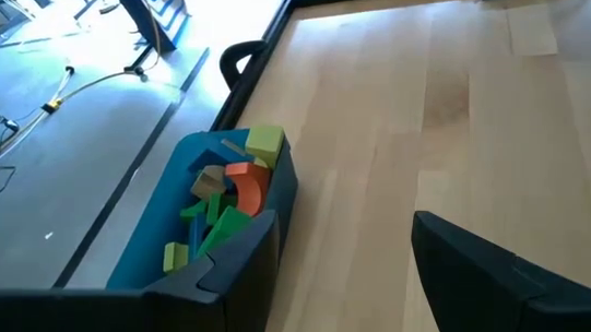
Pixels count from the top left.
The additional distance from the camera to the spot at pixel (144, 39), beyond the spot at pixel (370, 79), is 2.362m.
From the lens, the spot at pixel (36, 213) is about 1.997m away.
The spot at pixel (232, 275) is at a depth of 0.066m.
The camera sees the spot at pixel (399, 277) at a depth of 0.292m.
